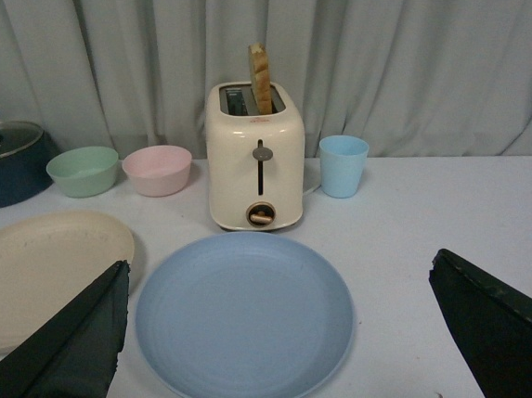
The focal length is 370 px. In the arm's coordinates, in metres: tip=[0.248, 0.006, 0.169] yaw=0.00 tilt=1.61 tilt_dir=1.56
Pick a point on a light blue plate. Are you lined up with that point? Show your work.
Light blue plate: pixel (244, 314)
Going straight down, the gripper lands: below the image
Gap right in the image ~ -0.005 m
Gap up in the image ~ 0.208 m
Image right, in the arm's axes = (cos(yaw), sin(yaw)) = (cos(0.00), sin(0.00)) = (1.000, 0.000)
Image up, in the arm's axes = (-sin(yaw), cos(yaw)) = (0.000, 1.000)
Move = gap right * image right + gap up * image up = -0.005 * (1.000, 0.000) + 0.208 * (0.000, 1.000) = (-0.005, 0.208) m
New position = tip + move = (0.248, 0.006) + (-0.005, 0.208) = (0.243, 0.214) m
Length of the move = sqrt((-0.005)**2 + 0.208**2) = 0.208 m
Lined up (within 0.02 m)? 0.208 >= 0.02, so no
